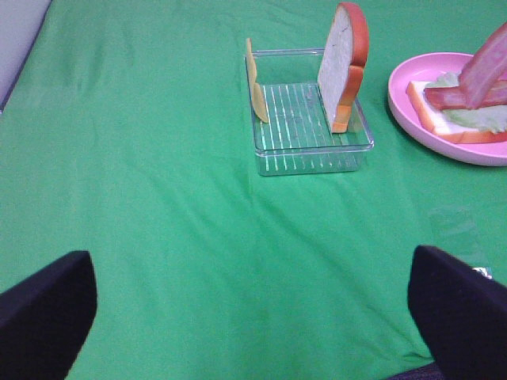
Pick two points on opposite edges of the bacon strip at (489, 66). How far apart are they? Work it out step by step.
Actual size ≈ 3.6 cm
Edges: (474, 55), (500, 75)
Size in pixels = √((500 − 474)² + (75 − 55)²) = 33 px
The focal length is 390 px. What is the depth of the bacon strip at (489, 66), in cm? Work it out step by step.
Distance = focal length × actual size / size in pixels = 390 × 3.6 / 33 = 42.5 cm
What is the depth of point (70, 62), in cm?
59.5
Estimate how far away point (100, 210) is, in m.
0.43
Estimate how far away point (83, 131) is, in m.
0.50
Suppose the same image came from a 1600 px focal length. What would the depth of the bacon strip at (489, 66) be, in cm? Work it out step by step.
Distance = focal length × actual size / size in pixels = 1600 × 3.6 / 33 = 174.5 cm
